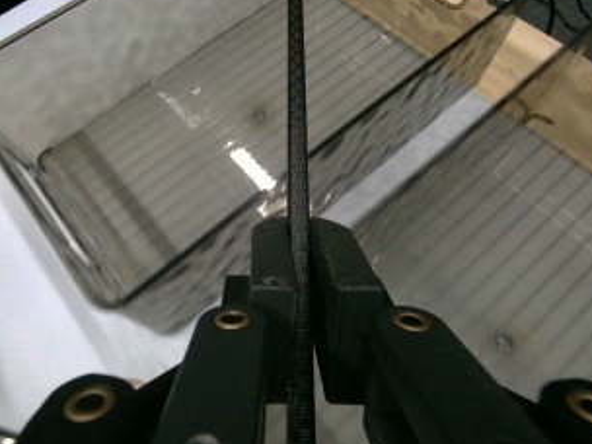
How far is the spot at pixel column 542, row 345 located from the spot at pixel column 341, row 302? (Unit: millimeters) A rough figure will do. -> 186 millimeters
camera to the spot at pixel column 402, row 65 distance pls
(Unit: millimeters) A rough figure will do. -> 286 millimeters
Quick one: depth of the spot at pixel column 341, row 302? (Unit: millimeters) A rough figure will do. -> 75 millimeters
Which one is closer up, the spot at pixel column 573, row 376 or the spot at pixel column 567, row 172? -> the spot at pixel column 573, row 376
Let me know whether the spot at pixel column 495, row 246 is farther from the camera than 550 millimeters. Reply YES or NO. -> NO
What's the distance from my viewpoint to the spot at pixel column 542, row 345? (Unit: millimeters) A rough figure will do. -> 217 millimeters
